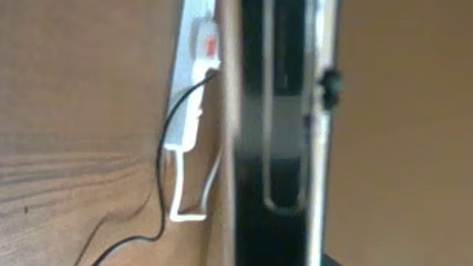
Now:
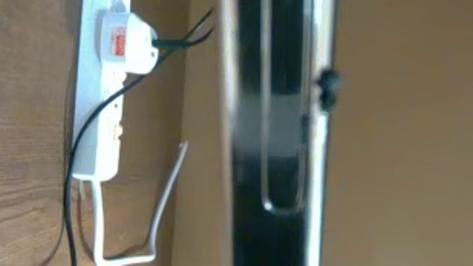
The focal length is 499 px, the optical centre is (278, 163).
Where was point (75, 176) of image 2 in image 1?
[166, 146]
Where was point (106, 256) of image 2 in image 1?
[179, 210]
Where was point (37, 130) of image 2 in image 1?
[149, 111]
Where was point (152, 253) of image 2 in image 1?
[203, 213]
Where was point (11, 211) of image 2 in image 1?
[131, 170]
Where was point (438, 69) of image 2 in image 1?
[459, 75]
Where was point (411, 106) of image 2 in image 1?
[432, 105]
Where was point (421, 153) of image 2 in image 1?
[438, 147]
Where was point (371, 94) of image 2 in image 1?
[398, 92]
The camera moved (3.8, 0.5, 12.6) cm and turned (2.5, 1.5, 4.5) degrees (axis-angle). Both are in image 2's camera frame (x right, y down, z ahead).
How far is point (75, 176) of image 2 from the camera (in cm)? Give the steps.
Same point in image 1: (166, 146)
Lens distortion: small
Without the rotation = (166, 146) rotated by (-2.5, -1.5, -4.5) degrees = (152, 177)
Disparity in x = 152 - 75 = 77 px
Pixels from centre = 152 - 278 = -126 px
Depth = (focal length * move right - pixels from centre * move ahead) / disparity = (499 * 3.8 - (-126) * 12.6) / 77 = (1896.2 - (-1587.6)) / 77 = 3483.8 / 77 = 45.2 cm
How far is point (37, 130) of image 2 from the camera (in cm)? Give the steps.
Same point in image 1: (149, 111)
Lens distortion: small
Without the rotation = (149, 111) rotated by (-2.5, -1.5, -4.5) degrees = (133, 143)
Disparity in x = 133 - 37 = 96 px
Pixels from centre = 133 - 278 = -145 px
Depth = (focal length * move right - pixels from centre * move ahead) / disparity = (499 * 3.8 - (-145) * 12.6) / 96 = (1896.2 - (-1827)) / 96 = 3723.2 / 96 = 38.8 cm
